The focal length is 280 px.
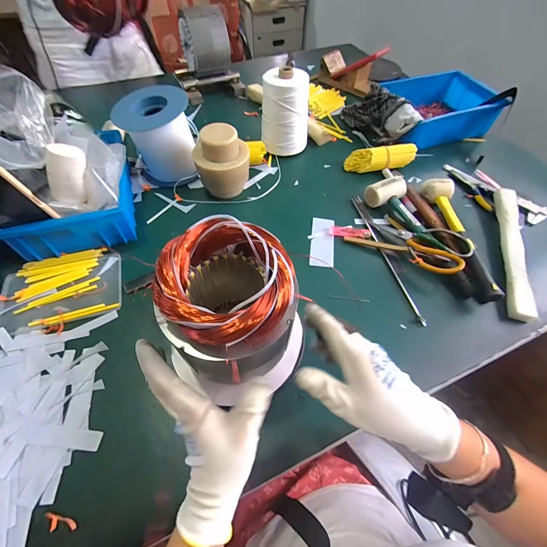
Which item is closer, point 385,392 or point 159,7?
point 385,392

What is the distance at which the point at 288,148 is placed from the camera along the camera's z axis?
68.6cm

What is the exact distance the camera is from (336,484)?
438mm

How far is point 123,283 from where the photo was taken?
0.484m

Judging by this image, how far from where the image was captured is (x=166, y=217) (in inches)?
23.04

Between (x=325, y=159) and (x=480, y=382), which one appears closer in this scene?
(x=325, y=159)

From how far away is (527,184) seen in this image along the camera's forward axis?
73.1 centimetres

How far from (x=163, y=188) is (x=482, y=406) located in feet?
4.381

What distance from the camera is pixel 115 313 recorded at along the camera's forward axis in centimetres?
45.2

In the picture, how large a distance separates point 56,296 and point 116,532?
35.0 cm

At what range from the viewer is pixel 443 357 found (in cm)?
43.3

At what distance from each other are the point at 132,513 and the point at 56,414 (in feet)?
0.527

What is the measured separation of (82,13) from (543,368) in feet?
5.207

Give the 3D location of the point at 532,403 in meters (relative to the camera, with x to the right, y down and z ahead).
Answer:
(0.860, 0.432, 0.929)

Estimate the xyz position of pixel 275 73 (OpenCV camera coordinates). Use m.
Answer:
(0.005, -0.430, 0.604)

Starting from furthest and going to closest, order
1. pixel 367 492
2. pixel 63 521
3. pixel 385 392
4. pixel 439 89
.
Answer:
1. pixel 439 89
2. pixel 367 492
3. pixel 63 521
4. pixel 385 392

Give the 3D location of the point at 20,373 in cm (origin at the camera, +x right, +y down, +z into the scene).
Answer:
(-35.5, 14.1, 39.4)

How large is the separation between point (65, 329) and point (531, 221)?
920 millimetres

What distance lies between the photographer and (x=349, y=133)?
78.4 centimetres

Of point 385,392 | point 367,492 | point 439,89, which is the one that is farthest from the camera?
point 439,89

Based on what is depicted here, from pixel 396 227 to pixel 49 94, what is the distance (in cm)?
105.8

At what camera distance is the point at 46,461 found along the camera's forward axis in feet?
1.113

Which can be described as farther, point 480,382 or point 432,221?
point 480,382
